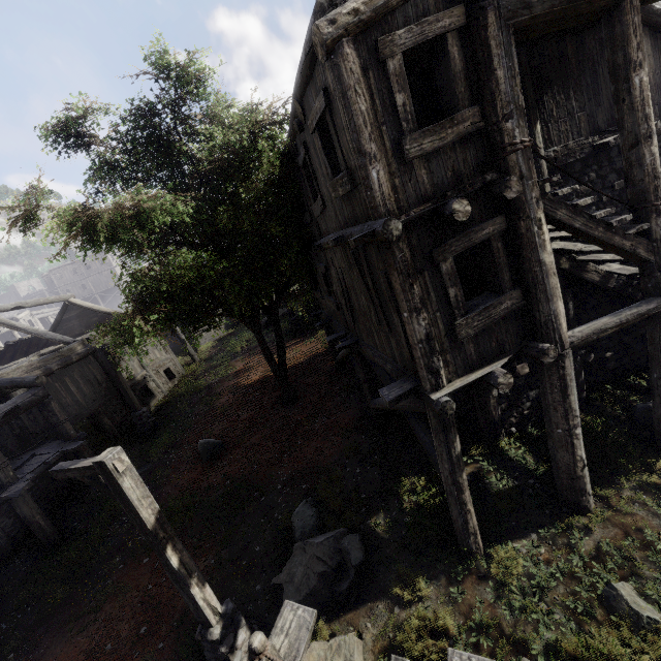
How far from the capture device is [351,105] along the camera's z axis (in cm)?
447

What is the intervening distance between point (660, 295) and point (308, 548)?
334 inches

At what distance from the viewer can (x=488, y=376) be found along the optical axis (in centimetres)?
540

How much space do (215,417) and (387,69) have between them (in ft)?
49.0

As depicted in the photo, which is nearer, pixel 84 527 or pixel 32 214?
pixel 32 214

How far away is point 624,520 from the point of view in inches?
236

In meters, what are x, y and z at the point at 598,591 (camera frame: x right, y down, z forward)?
(4.22, 4.10, 5.20)

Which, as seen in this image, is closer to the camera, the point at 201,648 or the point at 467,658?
the point at 467,658

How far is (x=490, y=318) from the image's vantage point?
541cm

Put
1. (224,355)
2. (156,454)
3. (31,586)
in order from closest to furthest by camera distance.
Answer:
(31,586) < (156,454) < (224,355)

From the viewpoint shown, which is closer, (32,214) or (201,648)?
(201,648)

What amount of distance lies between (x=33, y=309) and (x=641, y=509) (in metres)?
96.8

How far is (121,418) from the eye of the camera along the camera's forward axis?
17.3 m

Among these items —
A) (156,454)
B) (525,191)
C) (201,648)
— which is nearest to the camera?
(525,191)

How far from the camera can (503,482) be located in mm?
7371

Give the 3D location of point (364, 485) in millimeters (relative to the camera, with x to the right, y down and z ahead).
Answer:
(887, 4108, 8734)

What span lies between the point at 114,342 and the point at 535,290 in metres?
9.99

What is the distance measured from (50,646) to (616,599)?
38.8 ft

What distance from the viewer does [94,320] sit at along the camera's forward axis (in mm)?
21719

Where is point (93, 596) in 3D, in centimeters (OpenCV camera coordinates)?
(-619, 695, 863)

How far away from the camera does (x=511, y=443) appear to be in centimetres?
825

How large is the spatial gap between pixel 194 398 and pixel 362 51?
59.2 ft

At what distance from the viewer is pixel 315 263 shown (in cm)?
1163
